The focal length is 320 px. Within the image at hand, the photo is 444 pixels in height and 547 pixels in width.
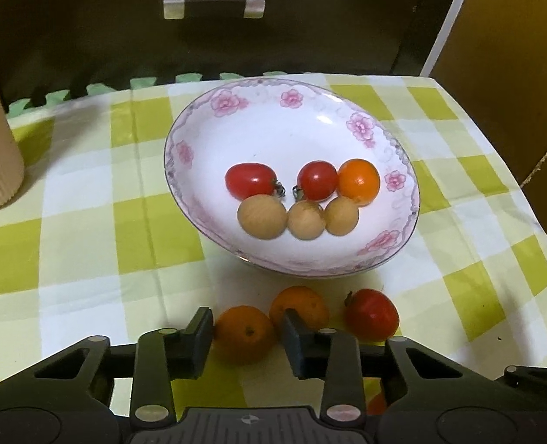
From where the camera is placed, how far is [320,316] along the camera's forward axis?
168mm

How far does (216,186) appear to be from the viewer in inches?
8.57

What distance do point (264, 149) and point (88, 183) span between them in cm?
13.6

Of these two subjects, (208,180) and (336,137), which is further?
(336,137)

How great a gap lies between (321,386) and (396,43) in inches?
14.21

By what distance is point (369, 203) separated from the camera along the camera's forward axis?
237 millimetres

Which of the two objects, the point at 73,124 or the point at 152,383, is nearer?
the point at 152,383

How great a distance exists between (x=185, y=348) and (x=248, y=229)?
10.0cm

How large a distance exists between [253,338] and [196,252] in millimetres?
71

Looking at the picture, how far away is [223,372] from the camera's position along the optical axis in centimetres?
16.1

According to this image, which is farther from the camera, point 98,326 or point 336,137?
point 336,137

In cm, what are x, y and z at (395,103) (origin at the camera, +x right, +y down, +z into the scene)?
(13.8, -13.4, 33.2)

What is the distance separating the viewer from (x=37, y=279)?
0.162 meters

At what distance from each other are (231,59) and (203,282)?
0.751 feet

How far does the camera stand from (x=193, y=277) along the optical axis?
18.8 centimetres

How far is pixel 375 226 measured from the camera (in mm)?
219

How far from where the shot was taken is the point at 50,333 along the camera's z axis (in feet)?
0.481

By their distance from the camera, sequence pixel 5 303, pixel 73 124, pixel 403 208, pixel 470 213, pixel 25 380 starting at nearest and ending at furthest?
pixel 25 380, pixel 5 303, pixel 403 208, pixel 73 124, pixel 470 213

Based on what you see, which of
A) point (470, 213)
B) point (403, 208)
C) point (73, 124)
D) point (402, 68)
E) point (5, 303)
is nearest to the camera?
point (5, 303)

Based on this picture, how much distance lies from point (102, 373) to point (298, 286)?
124mm

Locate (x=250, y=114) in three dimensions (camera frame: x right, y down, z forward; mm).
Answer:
(-18, -88, 257)

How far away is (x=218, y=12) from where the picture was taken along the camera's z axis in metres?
0.238

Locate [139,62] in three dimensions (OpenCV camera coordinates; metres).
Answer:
(-0.126, -0.157, 0.269)
